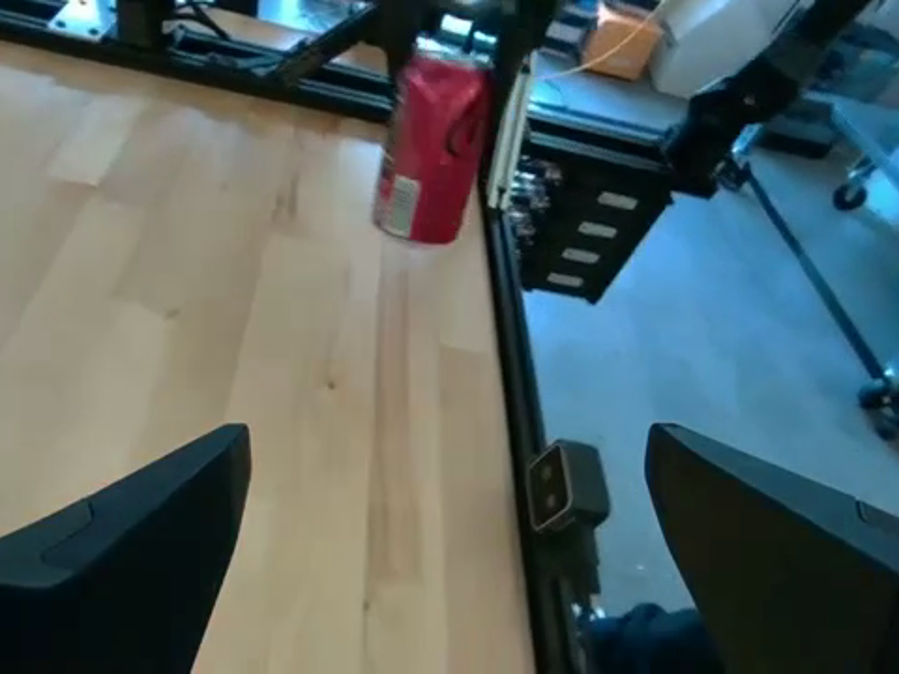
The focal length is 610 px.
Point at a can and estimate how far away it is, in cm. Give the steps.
Position in the image: (441, 111)
Opposite edges: (414, 241), (452, 56)
Apparent size = √((452 − 414)² + (241 − 56)²) = 189 px
Real size ≈ 13.8 cm
Depth = focal length × real size ÷ apparent size = 610 × 13.8 ÷ 189 = 44.5 cm
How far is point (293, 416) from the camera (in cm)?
39.1
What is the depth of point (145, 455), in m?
0.35
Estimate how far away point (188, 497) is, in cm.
8.1
